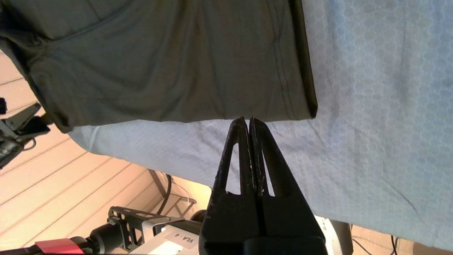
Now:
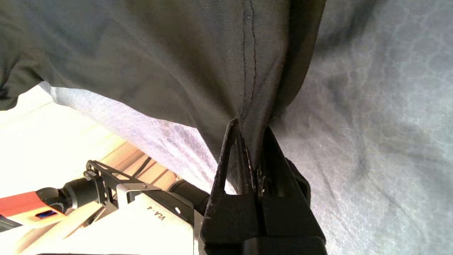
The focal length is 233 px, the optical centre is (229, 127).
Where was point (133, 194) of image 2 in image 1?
[158, 227]
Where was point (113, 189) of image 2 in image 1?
[138, 229]
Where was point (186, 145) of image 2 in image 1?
[217, 140]
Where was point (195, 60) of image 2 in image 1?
[224, 69]
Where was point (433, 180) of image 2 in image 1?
[373, 101]
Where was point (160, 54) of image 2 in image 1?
[200, 71]
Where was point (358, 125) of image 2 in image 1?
[326, 81]
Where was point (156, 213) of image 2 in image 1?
[184, 238]
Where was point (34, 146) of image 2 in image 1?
[50, 210]
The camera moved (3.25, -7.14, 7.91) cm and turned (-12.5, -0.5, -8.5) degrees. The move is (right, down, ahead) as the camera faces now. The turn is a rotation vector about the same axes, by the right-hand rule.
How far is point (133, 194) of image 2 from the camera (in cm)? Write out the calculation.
Match in image 1: (158, 227)
Lens distortion: small
Without the rotation = (158, 227) rotated by (12.5, 0.5, 8.5) degrees = (155, 161)
Shift in y = 161 - 194 = -33 px
Pixels from centre = 161 - 127 = 34 px
Depth = (focal length * move down - pixels from centre * move ahead) / shift = (233 * (-7.14) - 34 * 7.91) / (-33) = (-1663.62 - 268.94) / (-33) = -1932.56 / (-33) = 58.6 cm
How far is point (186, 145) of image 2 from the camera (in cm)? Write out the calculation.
Match in image 1: (217, 140)
Lens distortion: small
Without the rotation = (217, 140) rotated by (12.5, 0.5, 8.5) degrees = (221, 87)
Shift in y = 87 - 145 = -58 px
Pixels from centre = 87 - 127 = -40 px
Depth = (focal length * move down - pixels from centre * move ahead) / shift = (233 * (-7.14) - (-40) * 7.91) / (-58) = (-1663.62 - (-316.4)) / (-58) = -1347.22 / (-58) = 23.2 cm
